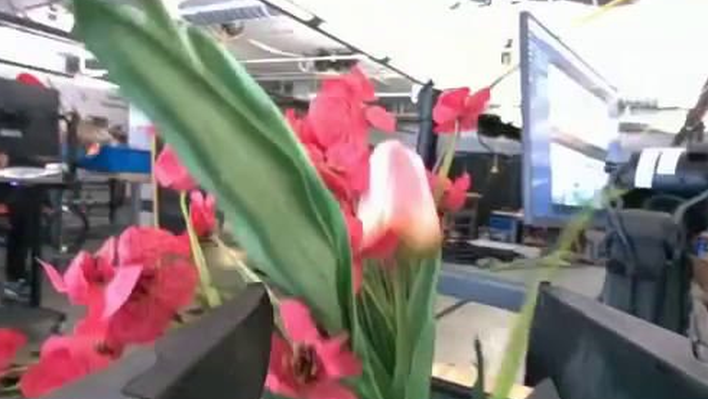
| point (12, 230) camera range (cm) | 324.6 |
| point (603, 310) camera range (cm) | 8.7 |
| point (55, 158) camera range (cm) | 277.8 |
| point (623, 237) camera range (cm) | 37.8 |
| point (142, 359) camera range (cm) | 6.9 |
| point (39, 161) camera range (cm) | 270.6 |
